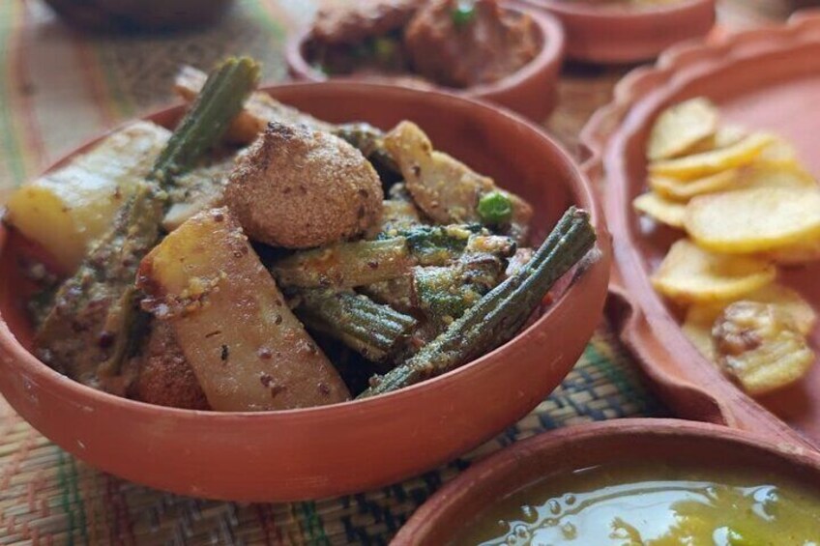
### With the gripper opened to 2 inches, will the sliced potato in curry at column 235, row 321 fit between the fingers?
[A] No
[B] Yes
B

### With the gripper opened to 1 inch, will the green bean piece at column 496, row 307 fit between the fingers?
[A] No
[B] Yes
B

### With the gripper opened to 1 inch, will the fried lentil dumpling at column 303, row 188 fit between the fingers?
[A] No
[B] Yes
A

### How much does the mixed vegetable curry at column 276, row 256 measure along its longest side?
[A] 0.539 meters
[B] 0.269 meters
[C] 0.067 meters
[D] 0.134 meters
D

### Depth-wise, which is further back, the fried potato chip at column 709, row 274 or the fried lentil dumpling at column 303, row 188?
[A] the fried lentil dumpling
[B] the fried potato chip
B

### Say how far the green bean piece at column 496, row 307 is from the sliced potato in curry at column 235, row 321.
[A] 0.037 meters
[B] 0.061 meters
B

